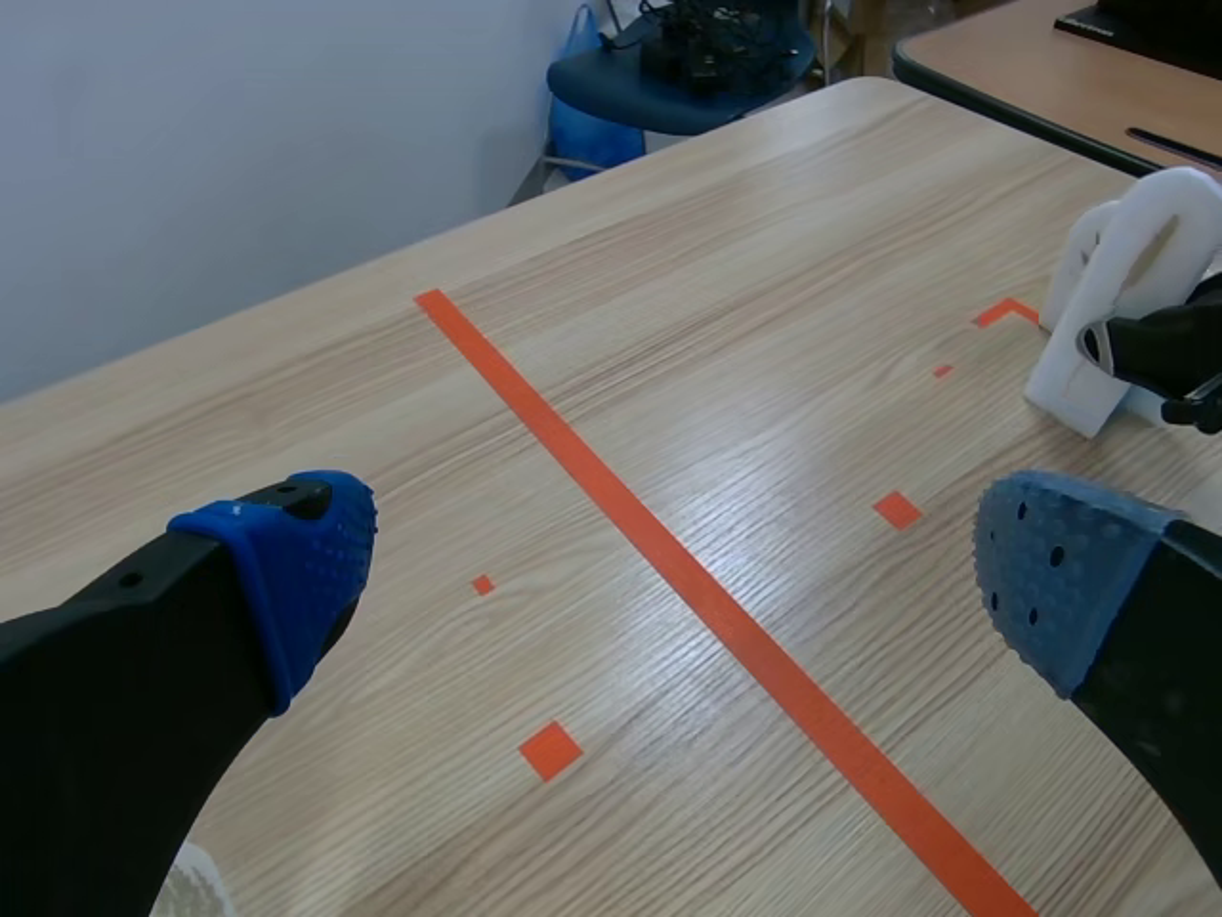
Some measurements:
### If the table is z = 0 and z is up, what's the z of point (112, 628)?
It's 10.2 in up.

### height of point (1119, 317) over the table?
It's 2.9 in up.

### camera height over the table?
The camera is at 12.6 in.

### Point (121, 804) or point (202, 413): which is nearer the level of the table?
Point (202, 413) is lower.

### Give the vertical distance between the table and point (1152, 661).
Its height is 9.5 in.

